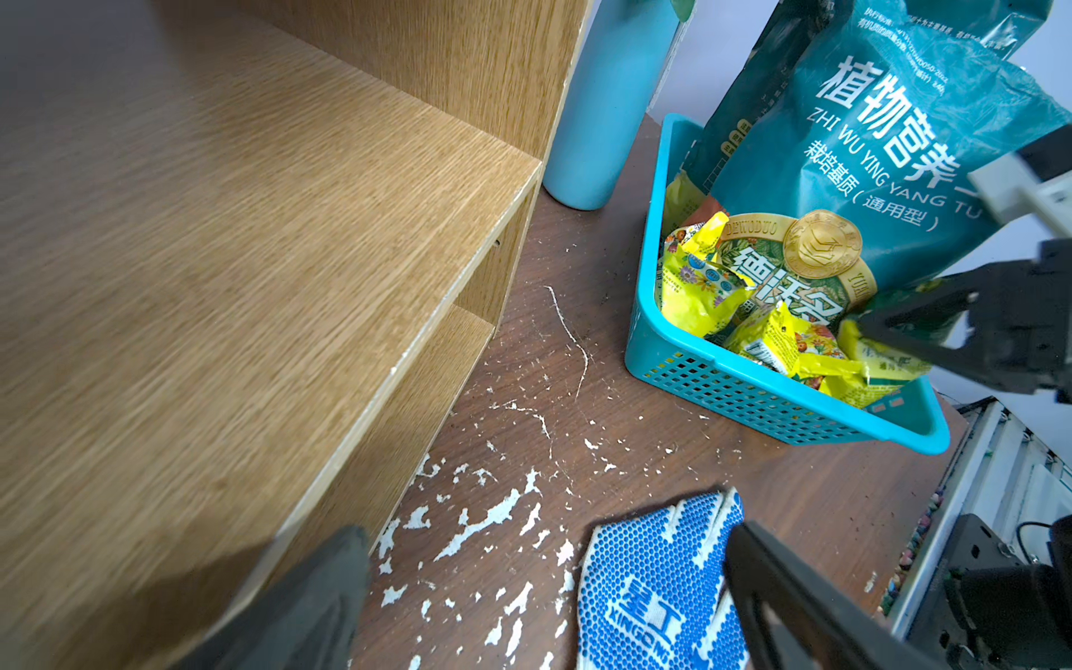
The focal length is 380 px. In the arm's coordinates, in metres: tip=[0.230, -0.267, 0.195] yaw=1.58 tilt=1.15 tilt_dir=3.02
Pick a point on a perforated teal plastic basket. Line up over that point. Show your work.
Perforated teal plastic basket: at (755, 399)
Where the gripper would land: (457, 602)
Offset right in the image ~ 0.223 m
Offset up in the image ~ 0.131 m
Image right, in the arm's axes = (cos(yaw), sin(yaw)) = (cos(1.58), sin(1.58)) = (-0.009, 1.000)
Image up, in the arm's axes = (-sin(yaw), cos(yaw)) = (-1.000, -0.009)
Move = offset right * image right + offset up * image up = 0.223 * (-0.009, 1.000) + 0.131 * (-1.000, -0.009) = (-0.133, 0.222) m
Target = tip + move = (0.230, -0.267) + (-0.133, 0.222) = (0.097, -0.045) m
Length of the move = sqrt((-0.133)**2 + 0.222**2) = 0.259 m
Lined up to begin with (within 0.02 m)? 0.259 >= 0.02, so no
